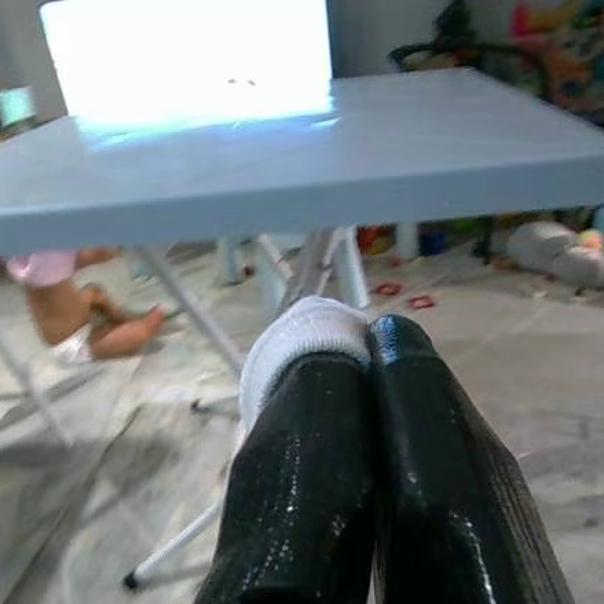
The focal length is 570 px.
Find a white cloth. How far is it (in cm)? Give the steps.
Location: (315, 329)
Endpoints: (240, 384), (365, 316)
Apparent size = √((365 − 240)² + (384 − 316)²) = 142 px
Physical size ≈ 2.3 cm
Depth = focal length × physical size ÷ apparent size = 570 × 2.3 ÷ 142 = 9.2 cm
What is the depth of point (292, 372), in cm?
7.7
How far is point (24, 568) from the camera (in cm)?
105.0
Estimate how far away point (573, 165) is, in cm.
48.0
